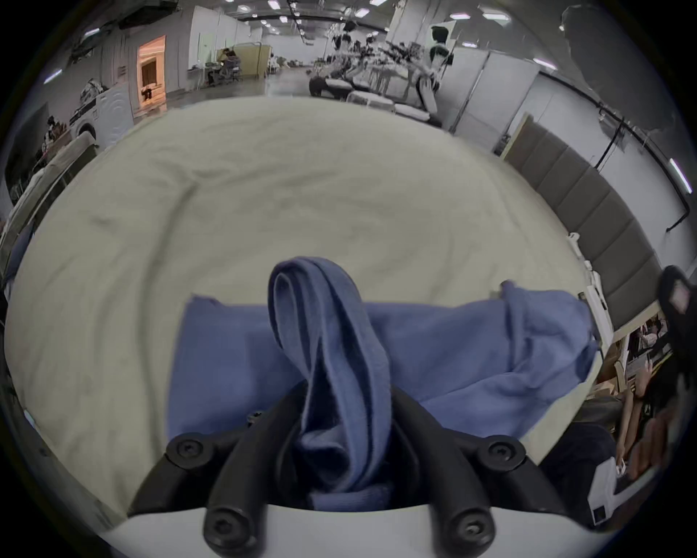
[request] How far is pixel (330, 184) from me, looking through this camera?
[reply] 249 millimetres
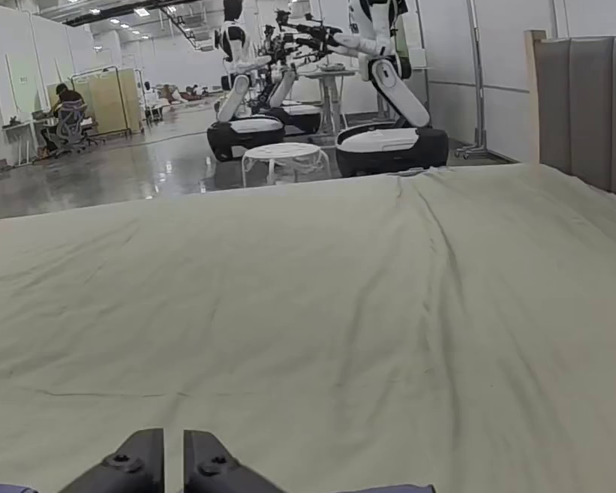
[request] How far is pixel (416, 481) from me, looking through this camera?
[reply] 282 millimetres
